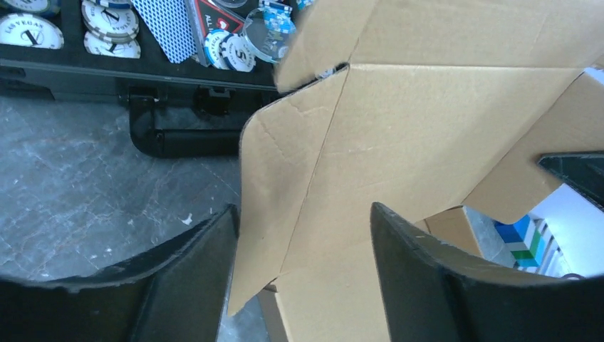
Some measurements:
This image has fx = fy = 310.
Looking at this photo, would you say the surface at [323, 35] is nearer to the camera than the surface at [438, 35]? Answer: Yes.
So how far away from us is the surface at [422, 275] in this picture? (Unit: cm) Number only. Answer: 8.3
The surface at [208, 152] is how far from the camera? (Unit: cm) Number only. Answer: 29.7
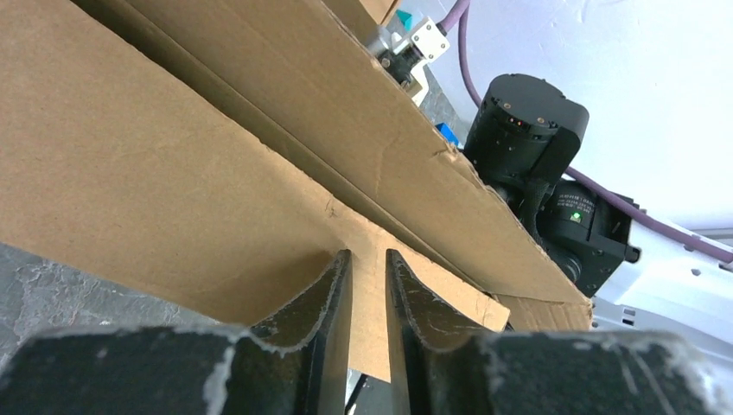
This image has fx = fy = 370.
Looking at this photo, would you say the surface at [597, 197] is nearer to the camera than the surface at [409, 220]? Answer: No.
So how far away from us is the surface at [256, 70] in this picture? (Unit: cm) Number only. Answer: 10.9
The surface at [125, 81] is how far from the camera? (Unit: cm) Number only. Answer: 10.1
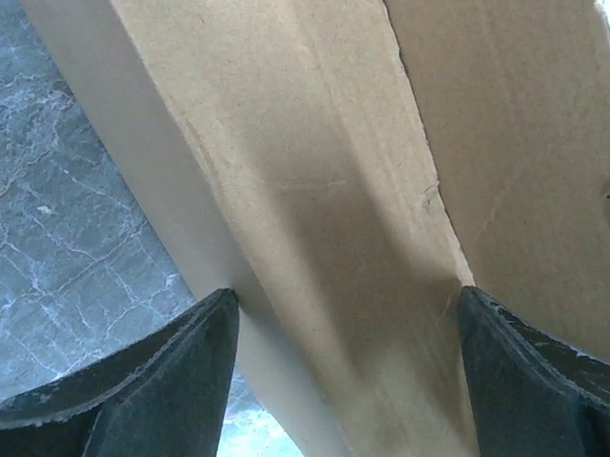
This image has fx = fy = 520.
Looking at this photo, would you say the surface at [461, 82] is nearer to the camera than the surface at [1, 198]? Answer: Yes.
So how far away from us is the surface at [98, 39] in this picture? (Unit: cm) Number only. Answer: 12.0
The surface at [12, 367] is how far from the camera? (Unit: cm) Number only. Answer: 23.7
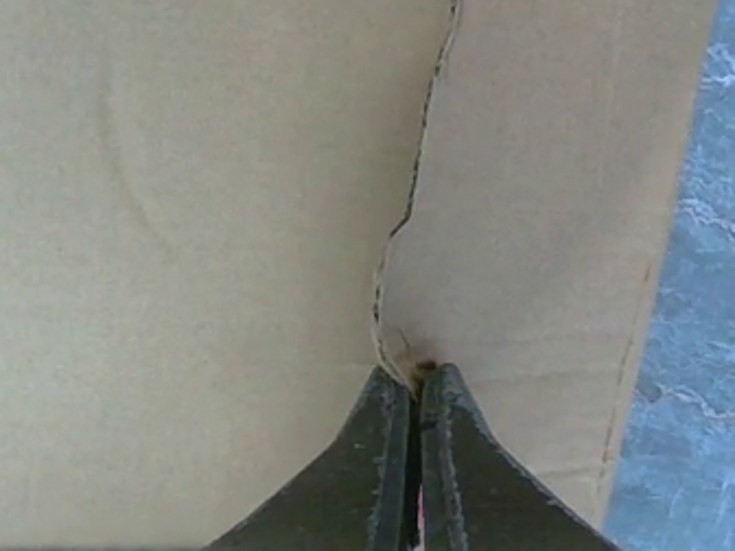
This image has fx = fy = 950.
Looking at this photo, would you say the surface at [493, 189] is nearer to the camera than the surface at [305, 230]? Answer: Yes.
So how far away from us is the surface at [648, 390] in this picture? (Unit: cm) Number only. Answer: 25.0
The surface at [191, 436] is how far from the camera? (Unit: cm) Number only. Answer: 22.0
